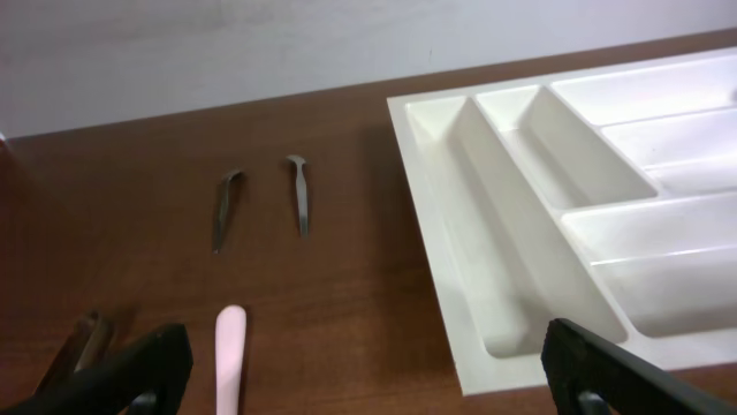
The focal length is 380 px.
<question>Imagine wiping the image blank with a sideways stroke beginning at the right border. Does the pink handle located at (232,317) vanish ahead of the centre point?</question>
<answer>No.</answer>
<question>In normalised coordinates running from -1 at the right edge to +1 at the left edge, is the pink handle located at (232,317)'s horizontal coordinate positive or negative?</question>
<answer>Positive.</answer>
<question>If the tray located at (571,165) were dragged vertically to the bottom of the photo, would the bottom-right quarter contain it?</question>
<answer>Yes.</answer>
